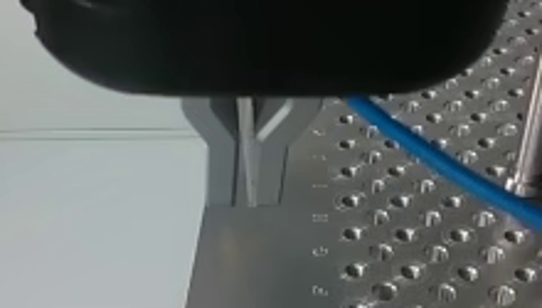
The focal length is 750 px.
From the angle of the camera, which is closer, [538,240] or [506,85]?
[538,240]

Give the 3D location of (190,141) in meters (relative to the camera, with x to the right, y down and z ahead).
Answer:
(-0.159, -0.025, 1.481)

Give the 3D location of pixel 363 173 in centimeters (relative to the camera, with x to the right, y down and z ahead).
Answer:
(4.0, 0.9, 33.5)

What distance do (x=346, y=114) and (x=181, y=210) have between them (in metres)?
0.976

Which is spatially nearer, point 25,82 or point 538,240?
point 538,240

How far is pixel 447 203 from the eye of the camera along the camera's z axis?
321 millimetres

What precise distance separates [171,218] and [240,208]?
1.006 metres

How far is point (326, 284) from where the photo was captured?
0.284 m

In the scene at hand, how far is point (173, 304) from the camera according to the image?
114.9cm

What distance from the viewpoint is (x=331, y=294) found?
280 mm

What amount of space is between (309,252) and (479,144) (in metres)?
0.104

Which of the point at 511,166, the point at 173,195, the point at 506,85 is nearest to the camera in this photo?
the point at 511,166

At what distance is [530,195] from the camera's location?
318 millimetres

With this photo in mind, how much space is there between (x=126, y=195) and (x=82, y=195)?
8.5cm

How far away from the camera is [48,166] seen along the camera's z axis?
1.435 m

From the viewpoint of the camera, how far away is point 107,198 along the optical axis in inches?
53.33

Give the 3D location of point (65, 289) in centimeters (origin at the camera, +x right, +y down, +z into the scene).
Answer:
(-33.0, 21.8, 117.7)

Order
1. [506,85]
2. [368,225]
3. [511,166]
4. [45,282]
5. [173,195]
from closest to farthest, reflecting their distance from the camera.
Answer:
[368,225]
[511,166]
[506,85]
[45,282]
[173,195]

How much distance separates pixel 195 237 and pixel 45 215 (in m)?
0.288

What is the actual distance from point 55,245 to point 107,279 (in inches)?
5.24

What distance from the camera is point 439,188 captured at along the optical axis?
32.5 centimetres

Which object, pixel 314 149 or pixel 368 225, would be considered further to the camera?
pixel 314 149

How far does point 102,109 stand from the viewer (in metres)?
1.451
